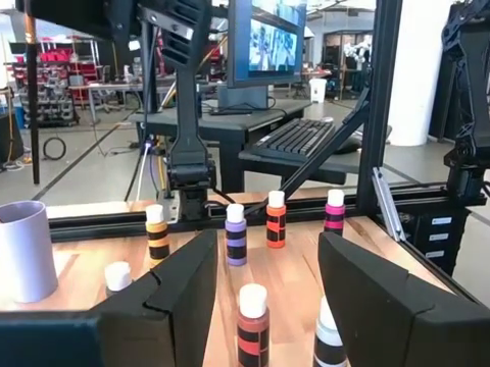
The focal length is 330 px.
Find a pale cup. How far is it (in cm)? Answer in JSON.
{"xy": [19, 250], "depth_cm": 43.8}
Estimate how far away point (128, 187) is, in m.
3.135
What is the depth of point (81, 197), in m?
2.917
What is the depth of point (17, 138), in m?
4.118
